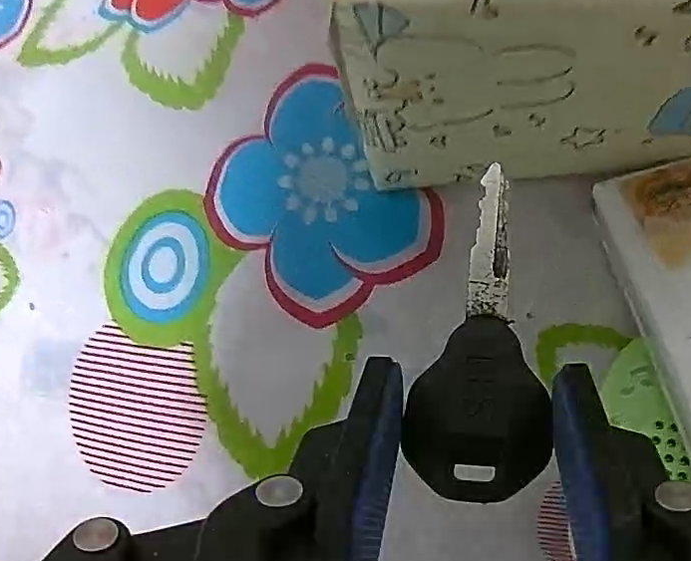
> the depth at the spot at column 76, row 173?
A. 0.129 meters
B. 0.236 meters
B.
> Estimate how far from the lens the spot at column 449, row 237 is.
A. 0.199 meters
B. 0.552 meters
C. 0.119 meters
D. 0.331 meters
A.
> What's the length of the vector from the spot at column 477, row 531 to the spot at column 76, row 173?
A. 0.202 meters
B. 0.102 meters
A.
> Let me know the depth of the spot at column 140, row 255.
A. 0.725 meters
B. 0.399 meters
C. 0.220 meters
C.
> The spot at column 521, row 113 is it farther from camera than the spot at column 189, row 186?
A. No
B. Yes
A.
